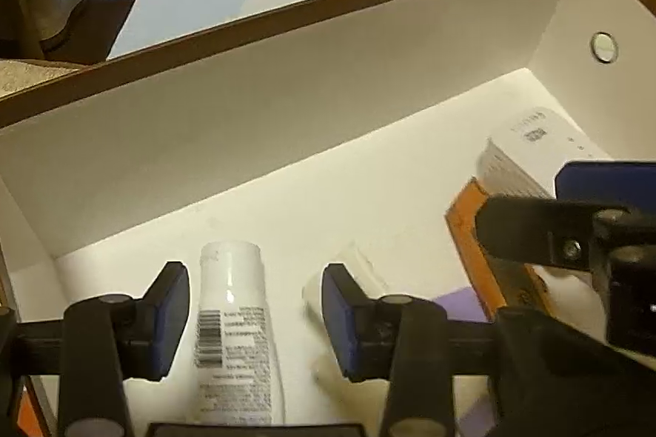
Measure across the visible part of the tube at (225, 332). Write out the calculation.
Real size ≈ 3.2 cm
Edge pixels: (196, 332), (273, 333)
Size in the image = √((273 - 196)² + (333 - 332)²) = 77 px
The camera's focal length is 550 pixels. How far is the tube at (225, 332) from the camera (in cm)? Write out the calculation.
Depth = focal length × real size / size in the image = 550 × 3.2 / 77 = 22.9 cm
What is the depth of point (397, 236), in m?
0.280
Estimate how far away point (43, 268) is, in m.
0.222
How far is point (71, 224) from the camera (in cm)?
24.3
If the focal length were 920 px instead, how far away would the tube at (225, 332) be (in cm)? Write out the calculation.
Depth = focal length × real size / size in the image = 920 × 3.2 / 77 = 38.2 cm
